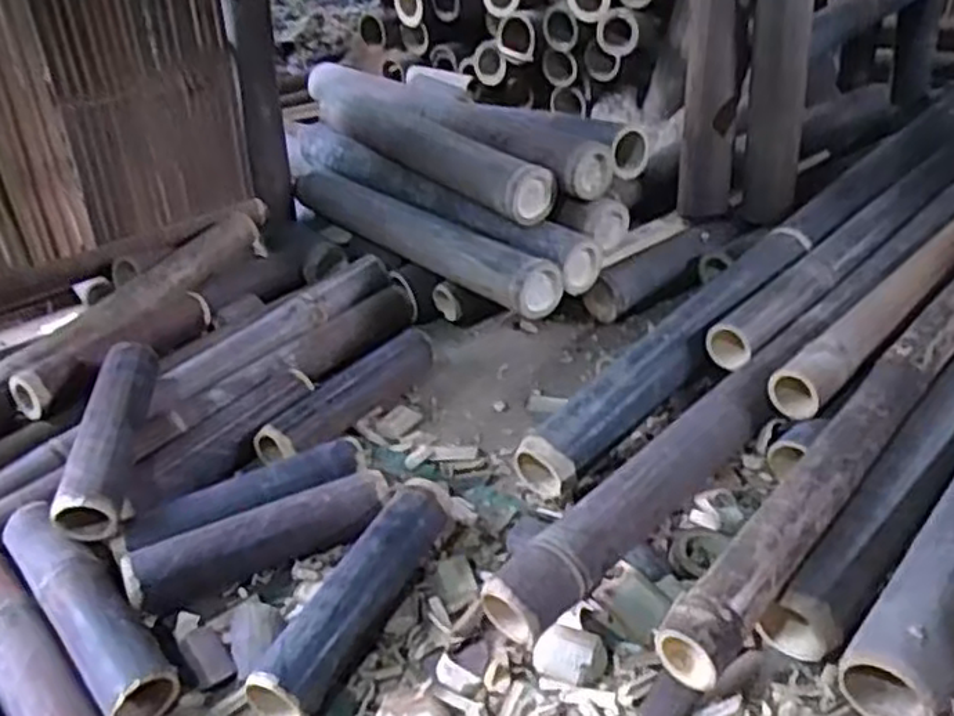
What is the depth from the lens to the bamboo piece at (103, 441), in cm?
90.8
